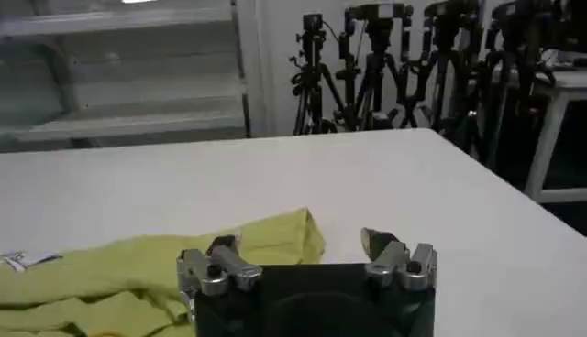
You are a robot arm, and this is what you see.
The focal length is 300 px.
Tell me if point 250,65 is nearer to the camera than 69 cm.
No
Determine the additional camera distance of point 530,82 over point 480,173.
63.3 cm
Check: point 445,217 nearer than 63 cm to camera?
Yes
